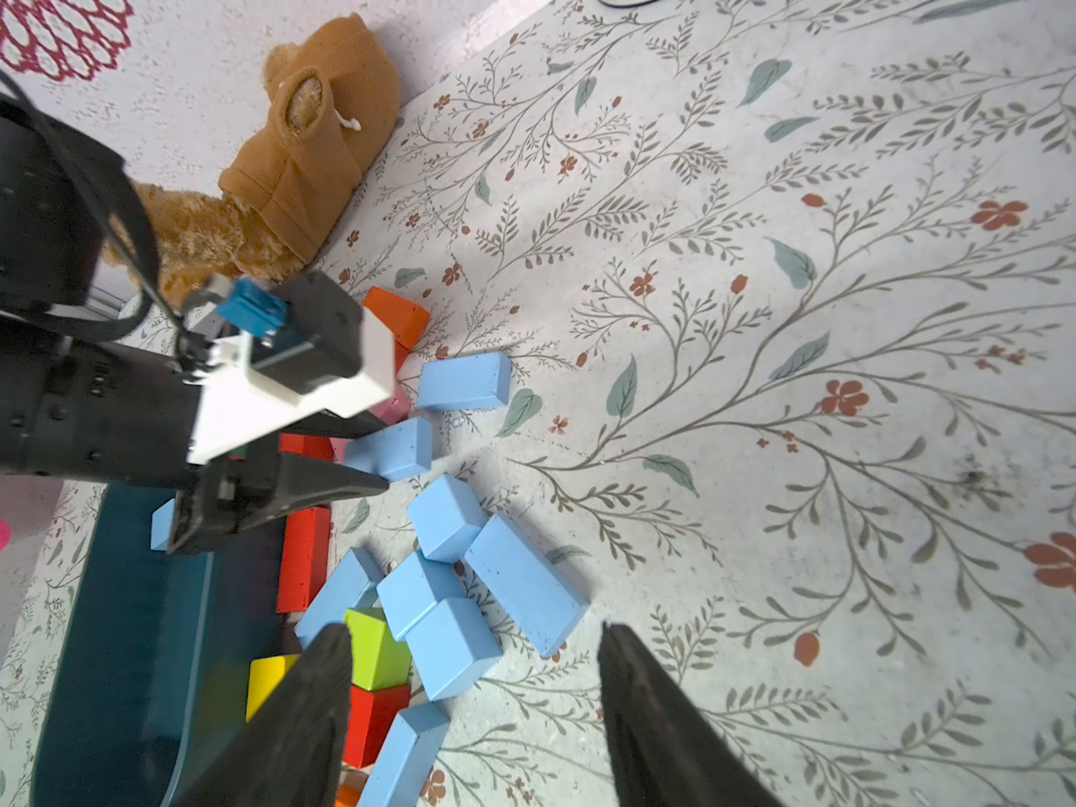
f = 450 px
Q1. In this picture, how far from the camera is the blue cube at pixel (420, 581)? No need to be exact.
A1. 23 cm

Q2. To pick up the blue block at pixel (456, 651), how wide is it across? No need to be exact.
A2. 4 cm

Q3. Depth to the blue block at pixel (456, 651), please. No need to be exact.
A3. 21 cm

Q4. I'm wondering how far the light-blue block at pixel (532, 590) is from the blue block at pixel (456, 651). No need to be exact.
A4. 4 cm

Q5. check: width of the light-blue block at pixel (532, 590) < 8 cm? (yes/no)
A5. Yes

